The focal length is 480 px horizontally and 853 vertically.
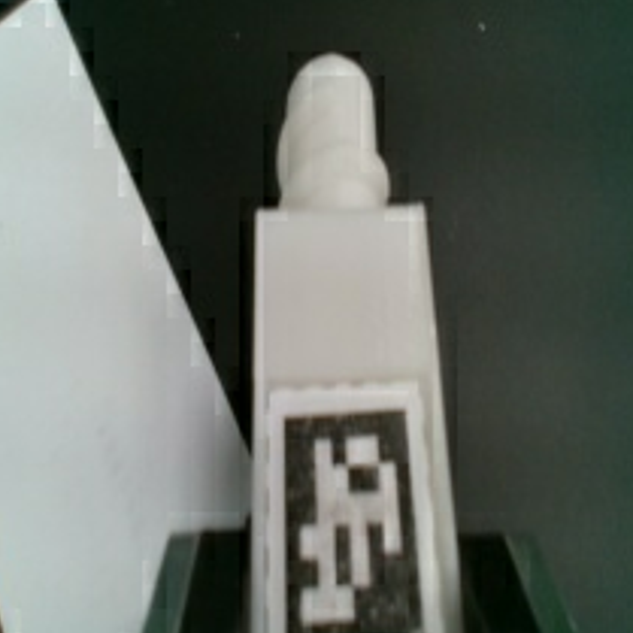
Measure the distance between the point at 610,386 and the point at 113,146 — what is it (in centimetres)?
12.5

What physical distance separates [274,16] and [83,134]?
0.055 meters

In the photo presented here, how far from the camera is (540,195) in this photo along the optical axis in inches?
4.81

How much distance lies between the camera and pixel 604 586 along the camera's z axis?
0.098 meters

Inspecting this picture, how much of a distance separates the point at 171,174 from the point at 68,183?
26 millimetres

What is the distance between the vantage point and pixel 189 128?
0.416 ft

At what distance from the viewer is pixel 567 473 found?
0.104 metres

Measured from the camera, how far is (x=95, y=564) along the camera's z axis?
0.321 ft

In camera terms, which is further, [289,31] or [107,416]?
[289,31]

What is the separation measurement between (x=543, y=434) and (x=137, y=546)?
0.288 ft

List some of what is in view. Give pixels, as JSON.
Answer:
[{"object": "leg", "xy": [343, 313]}]

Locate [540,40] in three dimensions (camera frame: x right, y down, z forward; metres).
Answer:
(0.064, -0.044, 0.136)

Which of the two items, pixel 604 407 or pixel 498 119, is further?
pixel 498 119

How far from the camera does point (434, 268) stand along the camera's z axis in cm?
11.6

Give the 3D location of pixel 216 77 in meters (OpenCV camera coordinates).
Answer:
(-0.027, -0.037, 0.131)

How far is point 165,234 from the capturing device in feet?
0.387

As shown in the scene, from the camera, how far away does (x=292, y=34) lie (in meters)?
0.136
